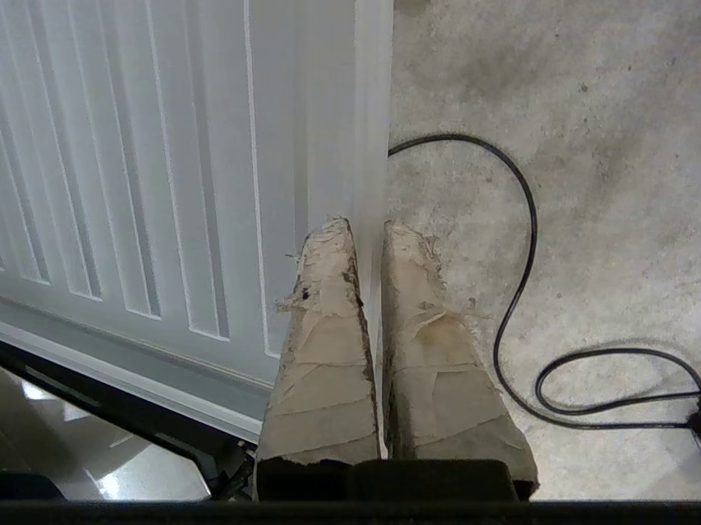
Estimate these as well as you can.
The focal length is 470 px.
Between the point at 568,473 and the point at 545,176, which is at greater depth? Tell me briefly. Looks like the point at 568,473.
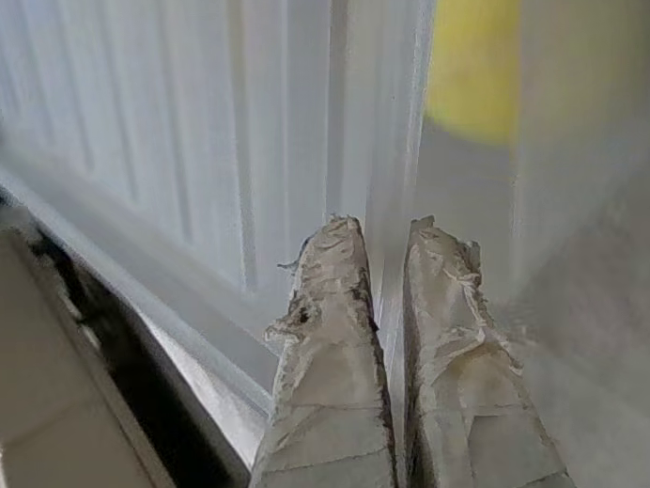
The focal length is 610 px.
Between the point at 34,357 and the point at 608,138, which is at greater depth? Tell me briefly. Looks like the point at 34,357.
